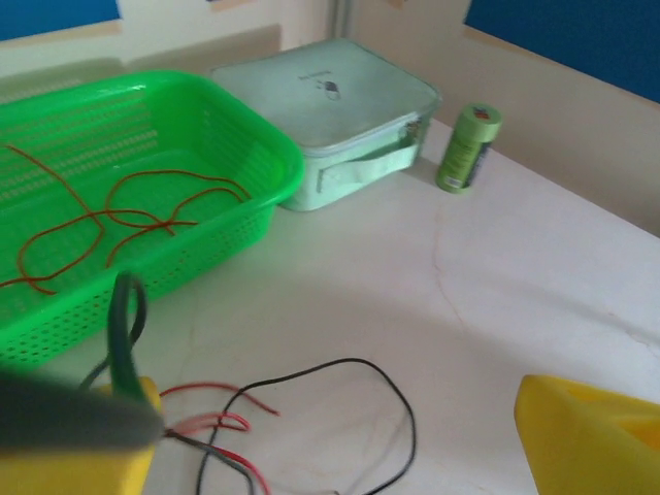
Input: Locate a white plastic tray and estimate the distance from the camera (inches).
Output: no white plastic tray visible
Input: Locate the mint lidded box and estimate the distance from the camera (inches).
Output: column 330, row 103, 19.4 inches
